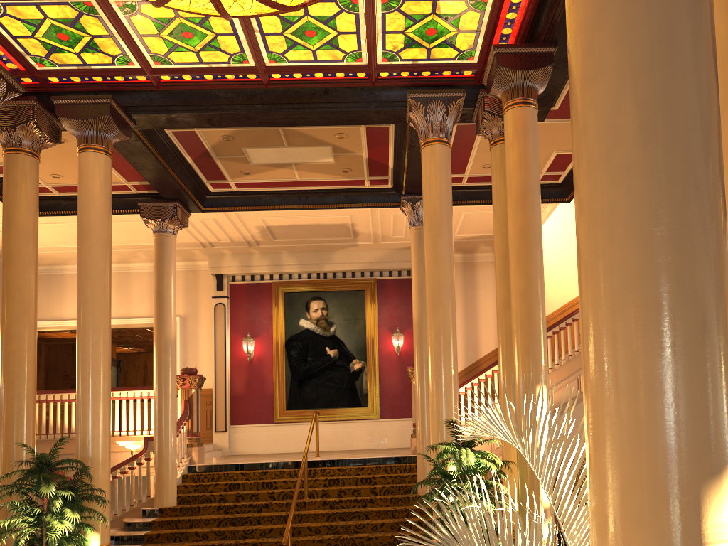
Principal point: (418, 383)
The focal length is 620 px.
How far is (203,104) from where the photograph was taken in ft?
24.0

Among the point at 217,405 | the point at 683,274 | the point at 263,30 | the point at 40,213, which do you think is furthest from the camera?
the point at 217,405

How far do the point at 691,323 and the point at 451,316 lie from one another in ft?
18.8

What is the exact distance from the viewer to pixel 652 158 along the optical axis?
1.39 m

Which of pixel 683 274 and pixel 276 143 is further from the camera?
pixel 276 143

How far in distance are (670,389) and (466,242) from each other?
13.6 meters

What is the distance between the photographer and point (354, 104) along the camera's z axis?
7403 mm

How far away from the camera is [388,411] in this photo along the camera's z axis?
15035 mm

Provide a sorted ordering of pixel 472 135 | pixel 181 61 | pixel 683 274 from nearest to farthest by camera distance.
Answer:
pixel 683 274, pixel 181 61, pixel 472 135

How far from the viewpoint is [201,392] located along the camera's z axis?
15082mm

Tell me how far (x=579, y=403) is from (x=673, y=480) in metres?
10.7

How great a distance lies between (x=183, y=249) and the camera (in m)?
14.2

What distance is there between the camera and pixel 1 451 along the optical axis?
674 cm

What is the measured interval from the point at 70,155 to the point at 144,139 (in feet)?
5.72

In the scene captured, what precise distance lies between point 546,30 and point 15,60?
222 inches

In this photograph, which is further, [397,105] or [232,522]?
[232,522]

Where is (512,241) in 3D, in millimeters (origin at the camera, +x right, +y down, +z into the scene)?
(1011, -1458, 6359)

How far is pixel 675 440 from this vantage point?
1.35 m

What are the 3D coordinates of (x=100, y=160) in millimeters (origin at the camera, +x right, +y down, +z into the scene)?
(-3586, -2534, 7031)

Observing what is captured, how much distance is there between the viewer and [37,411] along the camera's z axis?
36.8ft

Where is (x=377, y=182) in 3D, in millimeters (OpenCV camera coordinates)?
(-648, -3395, 10451)

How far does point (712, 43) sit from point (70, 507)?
6484mm

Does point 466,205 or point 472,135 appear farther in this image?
point 466,205
